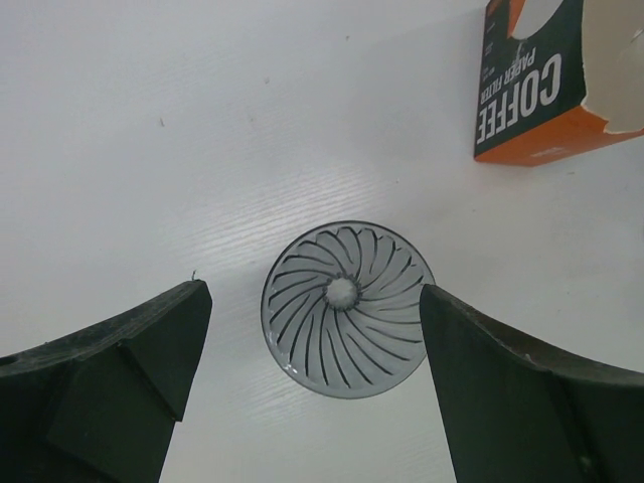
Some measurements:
### In this picture, how far from the camera is the surface at (x=266, y=334)?
1: 24 centimeters 2: 15 centimeters
1

### The ribbed dripper at (x=342, y=297) — depth?
1: 7 centimeters 2: 31 centimeters 3: 15 centimeters 4: 3 centimeters
2

### What's the camera depth reading for the coffee filter box at (x=533, y=82)?
1: 24 centimeters 2: 89 centimeters 3: 46 centimeters
1

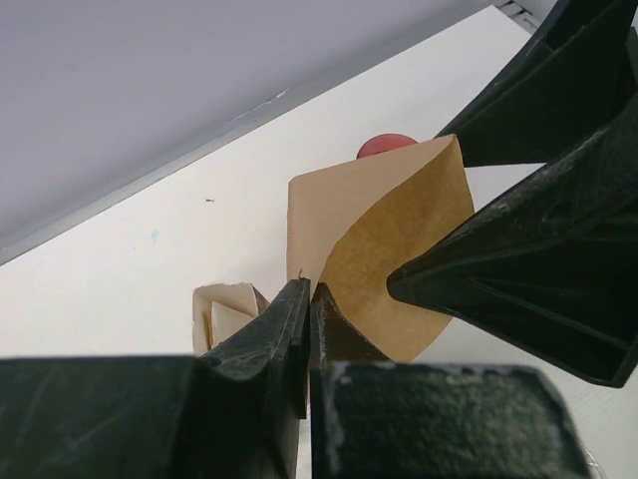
### In this picture, how far from the camera is the surface at (x=138, y=172)?
1: 56 centimeters 2: 109 centimeters 3: 29 centimeters
1

### The surface at (x=78, y=32) — depth?
1: 38 centimeters 2: 19 centimeters
1

### What's the camera depth reading for the filter at (x=398, y=259)?
1: 15 centimeters 2: 54 centimeters 3: 28 centimeters
1

